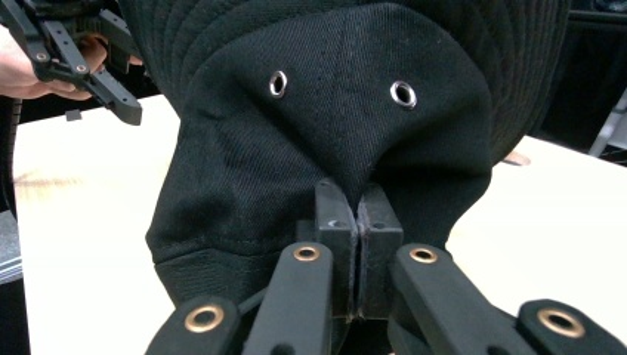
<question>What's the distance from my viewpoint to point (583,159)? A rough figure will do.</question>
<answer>Around 16 in.</answer>
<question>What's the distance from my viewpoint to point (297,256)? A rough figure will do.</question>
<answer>Around 3 in.</answer>
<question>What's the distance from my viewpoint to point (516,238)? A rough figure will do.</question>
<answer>Around 12 in.</answer>
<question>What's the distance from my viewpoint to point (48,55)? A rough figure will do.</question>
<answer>Around 9 in.</answer>
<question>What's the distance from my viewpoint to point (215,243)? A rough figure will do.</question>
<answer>Around 4 in.</answer>
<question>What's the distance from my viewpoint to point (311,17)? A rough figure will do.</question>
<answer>Around 4 in.</answer>
